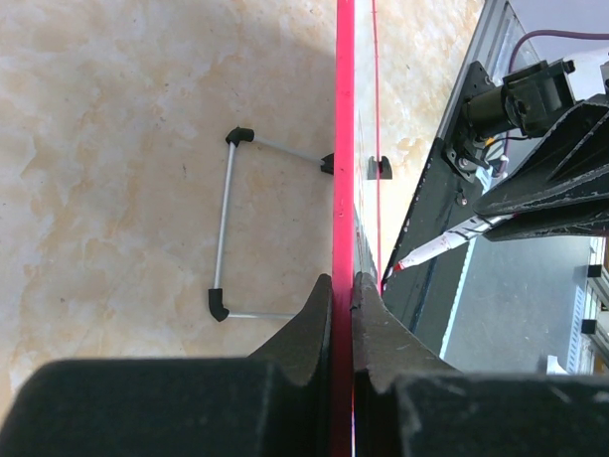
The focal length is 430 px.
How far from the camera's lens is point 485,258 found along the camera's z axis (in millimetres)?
582

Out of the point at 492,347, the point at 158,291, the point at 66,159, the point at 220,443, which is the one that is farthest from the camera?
the point at 492,347

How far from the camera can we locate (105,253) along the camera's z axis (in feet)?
0.967

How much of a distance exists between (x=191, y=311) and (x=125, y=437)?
30.5 centimetres

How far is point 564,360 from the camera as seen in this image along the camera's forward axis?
0.704 m

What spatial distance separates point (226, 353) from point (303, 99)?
0.794 feet

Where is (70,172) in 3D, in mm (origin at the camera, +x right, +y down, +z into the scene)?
(-149, -36, 288)

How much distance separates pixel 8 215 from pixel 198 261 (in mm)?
119

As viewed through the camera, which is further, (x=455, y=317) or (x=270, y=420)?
(x=455, y=317)

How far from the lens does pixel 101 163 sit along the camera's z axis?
30.0cm

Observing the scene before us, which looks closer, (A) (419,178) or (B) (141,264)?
(B) (141,264)

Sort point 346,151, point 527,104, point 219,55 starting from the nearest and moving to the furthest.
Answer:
1. point 346,151
2. point 219,55
3. point 527,104

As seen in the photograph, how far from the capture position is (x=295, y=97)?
41.0cm

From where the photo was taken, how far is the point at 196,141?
0.343m

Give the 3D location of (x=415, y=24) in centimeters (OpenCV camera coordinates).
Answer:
(14.8, -27.1, 55.6)

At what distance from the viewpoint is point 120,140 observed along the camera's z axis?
1.014 ft

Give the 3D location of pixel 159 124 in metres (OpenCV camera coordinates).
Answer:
(-0.106, -0.077, 0.327)

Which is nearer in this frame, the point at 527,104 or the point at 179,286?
the point at 179,286

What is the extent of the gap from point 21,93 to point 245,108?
0.158m

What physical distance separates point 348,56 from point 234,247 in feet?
0.753

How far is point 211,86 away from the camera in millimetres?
358

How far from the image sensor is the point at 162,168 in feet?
1.065

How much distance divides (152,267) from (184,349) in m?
0.063
